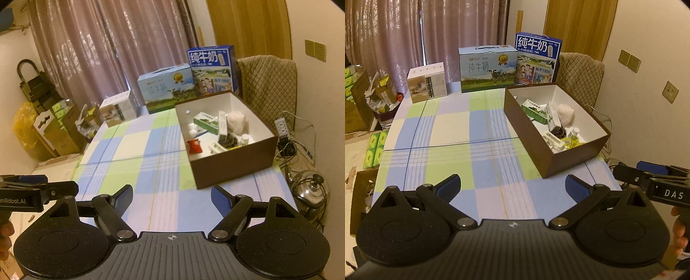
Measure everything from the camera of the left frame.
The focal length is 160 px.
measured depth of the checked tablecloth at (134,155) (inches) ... 25.1
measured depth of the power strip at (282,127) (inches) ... 32.9
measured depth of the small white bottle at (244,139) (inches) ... 18.6
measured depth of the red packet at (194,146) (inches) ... 21.9
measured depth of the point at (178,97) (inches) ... 31.7
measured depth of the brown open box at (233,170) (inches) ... 15.9
